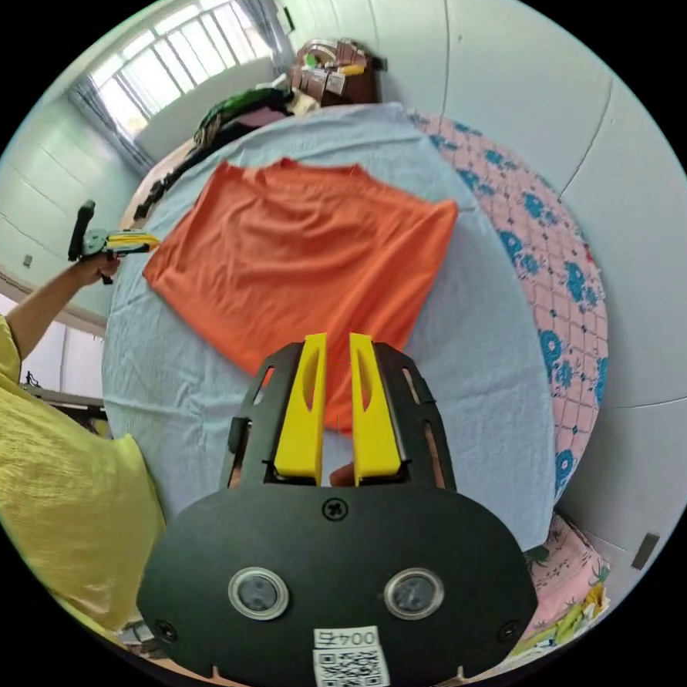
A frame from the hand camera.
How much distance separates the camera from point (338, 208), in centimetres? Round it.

30 cm

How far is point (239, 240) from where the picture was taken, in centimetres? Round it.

32 cm

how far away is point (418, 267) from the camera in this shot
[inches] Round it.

10 in

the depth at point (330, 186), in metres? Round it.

0.32 m

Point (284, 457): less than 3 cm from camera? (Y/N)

N

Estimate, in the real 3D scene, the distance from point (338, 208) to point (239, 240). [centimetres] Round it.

17 cm

